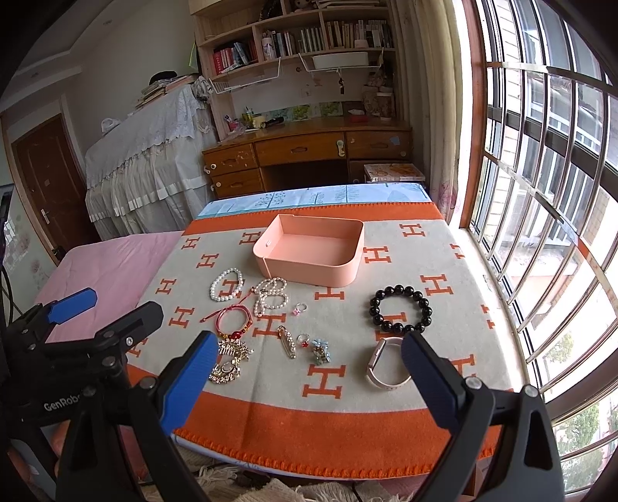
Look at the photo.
Which object, the surface at (351, 343) or the surface at (200, 359), has more distance to the camera?
The surface at (351, 343).
Is the surface at (212, 95) at a shallower depth than the surface at (415, 425)? Reply YES or NO.
NO.
Give me the range from the camera to the surface at (479, 355).
Around 9.3 inches.
